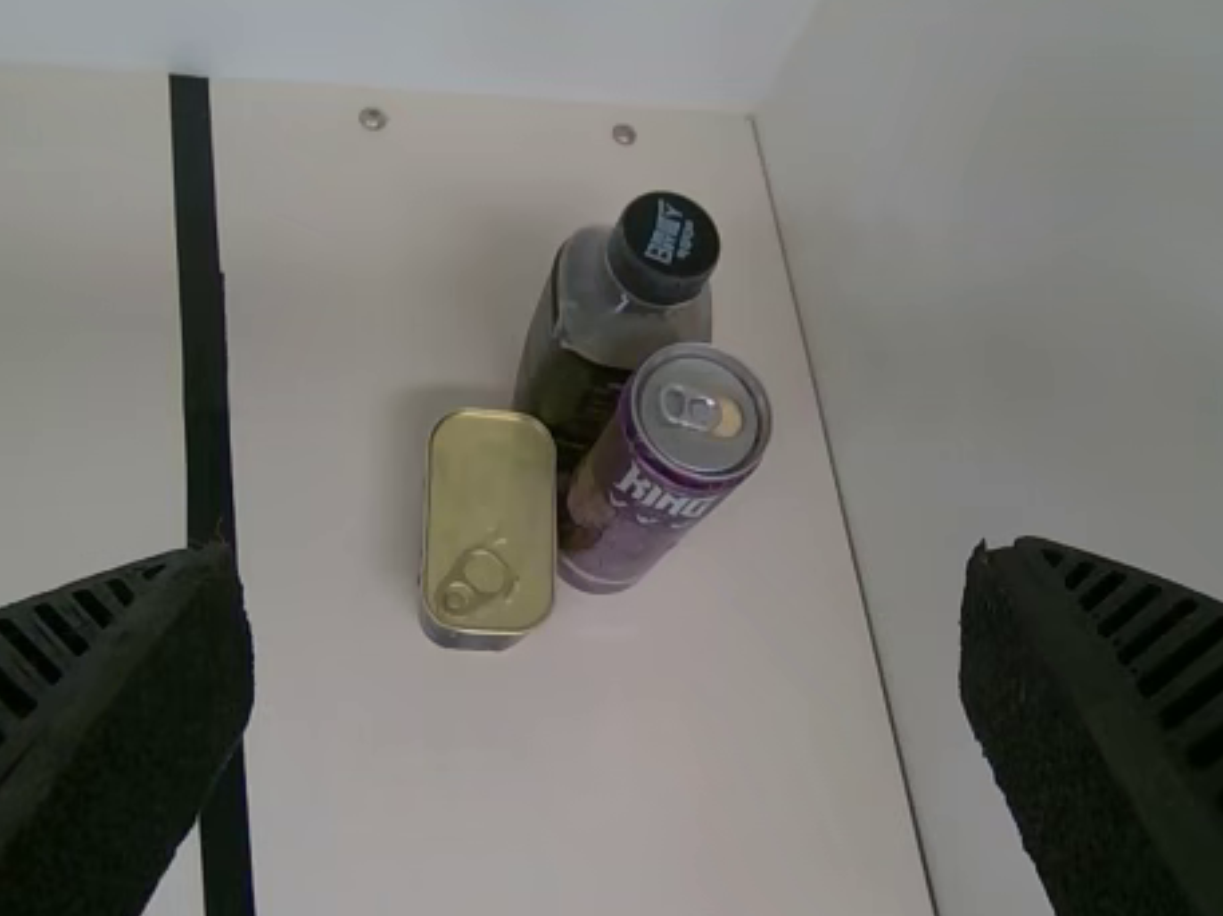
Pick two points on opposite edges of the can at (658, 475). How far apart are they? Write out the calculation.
Real size: about 5.1 cm
Edge pixels: (609, 426), (702, 519)
Apparent size = sqrt((702 - 609)^2 + (519 - 426)^2) = 132 px
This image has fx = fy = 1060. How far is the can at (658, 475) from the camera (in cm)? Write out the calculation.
Distance from the camera = focal length * real size / apparent size = 1060 * 5.1 / 132 = 41.0 cm
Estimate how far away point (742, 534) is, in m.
0.543
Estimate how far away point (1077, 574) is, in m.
0.103
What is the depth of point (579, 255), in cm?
41.5
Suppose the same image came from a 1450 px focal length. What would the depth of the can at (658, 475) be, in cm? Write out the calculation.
Distance from the camera = focal length * real size / apparent size = 1450 * 5.1 / 132 = 56.0 cm
